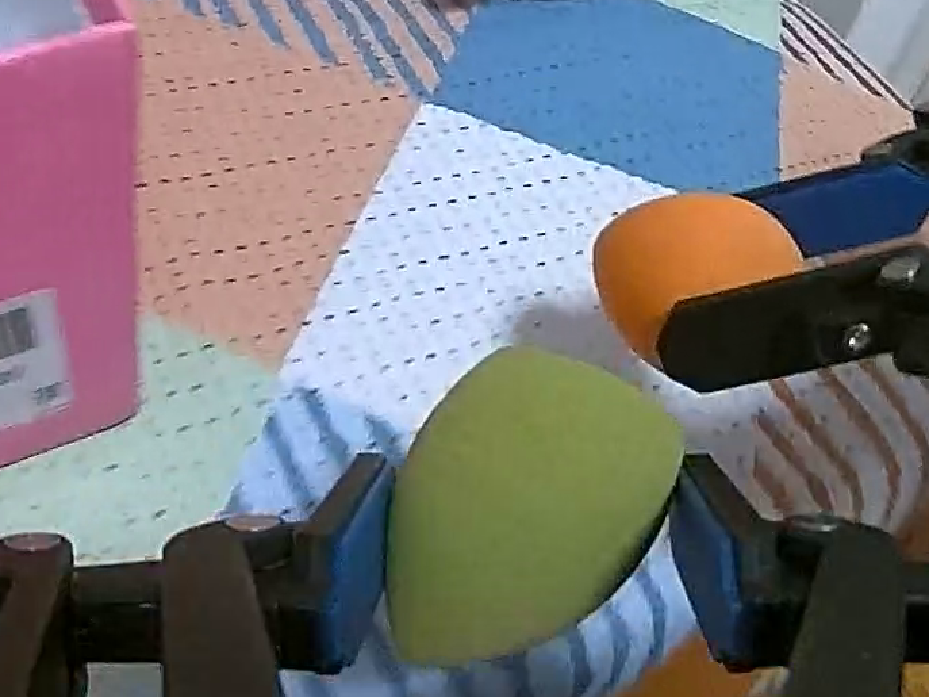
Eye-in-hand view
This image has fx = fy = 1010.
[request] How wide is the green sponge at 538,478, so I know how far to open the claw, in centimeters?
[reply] around 3.6 centimeters
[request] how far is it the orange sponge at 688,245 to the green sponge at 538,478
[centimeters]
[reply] around 7.4 centimeters
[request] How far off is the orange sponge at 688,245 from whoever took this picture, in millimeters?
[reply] around 197 millimeters
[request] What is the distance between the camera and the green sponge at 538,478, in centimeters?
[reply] around 13.7 centimeters
